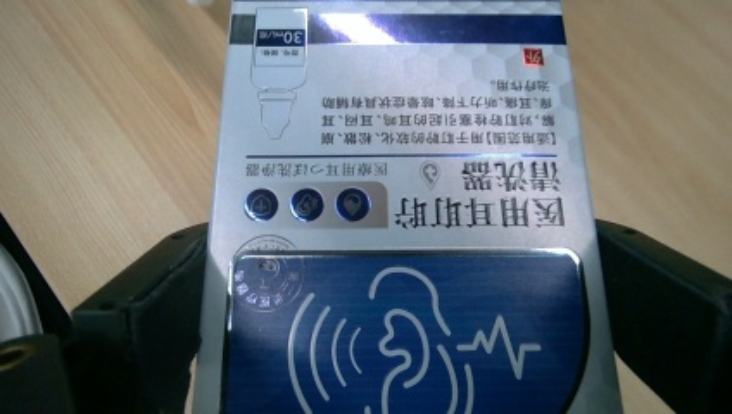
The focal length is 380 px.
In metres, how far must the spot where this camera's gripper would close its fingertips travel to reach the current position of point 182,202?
0.17

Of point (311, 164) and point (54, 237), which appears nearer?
point (311, 164)

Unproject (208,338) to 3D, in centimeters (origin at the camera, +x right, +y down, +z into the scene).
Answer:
(-3.0, 2.6, 7.2)

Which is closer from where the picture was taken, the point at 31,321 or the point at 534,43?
the point at 534,43

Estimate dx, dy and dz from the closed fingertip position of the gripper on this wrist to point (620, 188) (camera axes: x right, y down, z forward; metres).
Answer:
(0.160, -0.018, 0.135)

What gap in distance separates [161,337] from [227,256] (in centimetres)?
1.9

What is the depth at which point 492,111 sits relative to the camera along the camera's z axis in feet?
0.28

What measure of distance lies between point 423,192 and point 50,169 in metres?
0.26

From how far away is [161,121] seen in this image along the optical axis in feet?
0.80

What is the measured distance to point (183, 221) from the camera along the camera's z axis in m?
0.23

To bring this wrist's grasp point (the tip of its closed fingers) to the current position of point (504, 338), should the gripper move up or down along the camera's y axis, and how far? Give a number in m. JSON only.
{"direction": "down", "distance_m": 0.019}

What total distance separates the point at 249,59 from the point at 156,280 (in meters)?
0.05

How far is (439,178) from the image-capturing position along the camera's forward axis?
0.08 metres

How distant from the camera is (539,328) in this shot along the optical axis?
73 millimetres

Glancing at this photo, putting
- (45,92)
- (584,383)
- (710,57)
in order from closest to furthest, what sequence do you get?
(584,383) < (45,92) < (710,57)

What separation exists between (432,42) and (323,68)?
0.03 m

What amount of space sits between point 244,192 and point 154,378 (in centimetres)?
3.7

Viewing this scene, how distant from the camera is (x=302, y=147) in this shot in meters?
0.08

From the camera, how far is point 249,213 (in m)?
0.08

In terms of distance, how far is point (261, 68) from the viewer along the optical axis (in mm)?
86

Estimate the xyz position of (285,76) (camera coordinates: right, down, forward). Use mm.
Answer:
(-18, -30, 86)

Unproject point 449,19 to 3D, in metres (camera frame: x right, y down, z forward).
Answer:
(0.020, -0.045, 0.090)

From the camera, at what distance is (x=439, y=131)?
83 millimetres

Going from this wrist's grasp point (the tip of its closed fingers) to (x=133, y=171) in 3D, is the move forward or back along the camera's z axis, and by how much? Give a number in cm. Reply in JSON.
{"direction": "forward", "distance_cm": 12.3}

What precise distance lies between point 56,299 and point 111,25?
7.37 inches

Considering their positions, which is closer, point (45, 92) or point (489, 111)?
point (489, 111)

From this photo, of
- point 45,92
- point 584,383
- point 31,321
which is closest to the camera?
point 584,383
